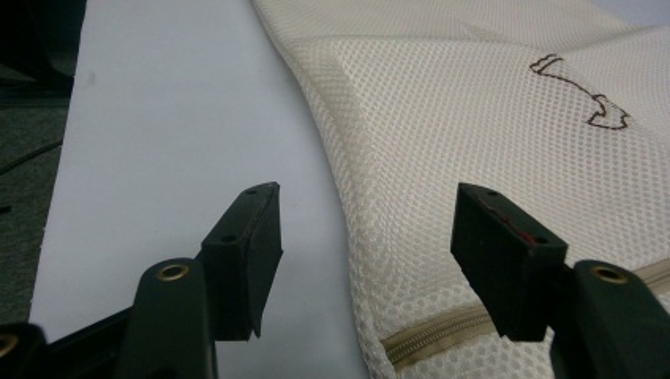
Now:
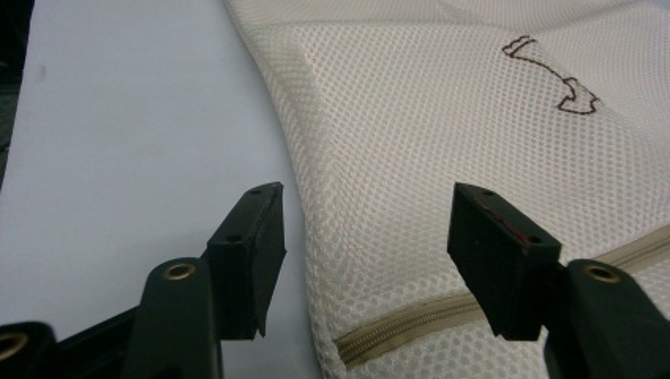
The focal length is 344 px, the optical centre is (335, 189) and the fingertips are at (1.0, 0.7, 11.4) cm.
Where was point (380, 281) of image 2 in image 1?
[424, 284]
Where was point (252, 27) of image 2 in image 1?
[290, 40]
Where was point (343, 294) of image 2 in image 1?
[390, 294]
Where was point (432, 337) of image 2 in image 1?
[481, 339]
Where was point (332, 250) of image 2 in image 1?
[378, 251]
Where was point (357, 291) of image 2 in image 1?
[404, 292]
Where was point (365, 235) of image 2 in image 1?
[406, 239]
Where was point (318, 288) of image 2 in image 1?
[364, 288]
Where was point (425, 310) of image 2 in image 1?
[472, 313]
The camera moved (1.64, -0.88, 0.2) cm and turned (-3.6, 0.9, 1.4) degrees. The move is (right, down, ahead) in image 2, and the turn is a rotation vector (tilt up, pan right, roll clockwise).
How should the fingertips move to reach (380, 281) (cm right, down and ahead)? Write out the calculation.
Match in image 1: (424, 284)
Lens distortion: small
Corrected for the turn = (424, 284) rotated by (3.6, -0.9, -1.4) degrees = (419, 259)
Disparity in x = 419 - 380 = 39 px
Pixels from centre = 419 - 335 = 84 px
Depth = (focal length * move right - pixels from centre * move ahead) / disparity = (344 * 1.64 - 84 * 0.2) / 39 = (564.16 - 16.8) / 39 = 547.36 / 39 = 14.0 cm
Right of the camera = (x - centre x) * depth / focal length = (380 - 335) * 14.0 / 344 = 1.8 cm
Down from the camera = (y - centre y) * depth / focal length = (281 - 189) * 14.0 / 344 = 3.7 cm
From the fingertips = (right, down, depth) - fingertips = (1.8, 3.7, 14.0) - (1.0, 0.7, 11.4) = (0.8, 3.0, 2.6) cm
Between the fingers? no
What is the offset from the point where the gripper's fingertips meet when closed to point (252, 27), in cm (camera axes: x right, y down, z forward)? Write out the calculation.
Match in image 1: (290, 40)
Lens distortion: small
Corrected for the turn = (290, 40) rotated by (3.6, -0.9, -1.4) degrees = (279, 14)
Disparity in x = 279 - 252 = 27 px
Pixels from centre = 279 - 335 = -56 px
Depth = (focal length * move right - pixels from centre * move ahead) / disparity = (344 * 1.64 - (-56) * 0.2) / 27 = (564.16 - (-11.2)) / 27 = 575.36 / 27 = 21.3 cm
Right of the camera = (x - centre x) * depth / focal length = (252 - 335) * 21.3 / 344 = -5.1 cm
Down from the camera = (y - centre y) * depth / focal length = (27 - 189) * 21.3 / 344 = -10.0 cm
From the fingertips = (right, down, depth) - fingertips = (-5.1, -10.0, 21.3) - (1.0, 0.7, 11.4) = (-6.1, -10.7, 9.9) cm
Between the fingers? no
